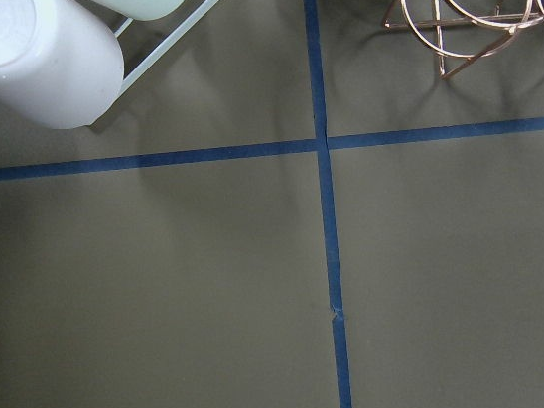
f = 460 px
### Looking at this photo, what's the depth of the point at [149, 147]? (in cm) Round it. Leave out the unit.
37

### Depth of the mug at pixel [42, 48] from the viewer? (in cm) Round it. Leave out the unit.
21

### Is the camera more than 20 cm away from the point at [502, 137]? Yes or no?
yes

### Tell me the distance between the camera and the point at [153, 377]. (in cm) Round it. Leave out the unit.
38

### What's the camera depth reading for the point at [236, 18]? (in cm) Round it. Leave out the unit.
36

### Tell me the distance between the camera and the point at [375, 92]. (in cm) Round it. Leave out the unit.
36

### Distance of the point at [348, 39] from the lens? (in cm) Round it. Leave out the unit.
36

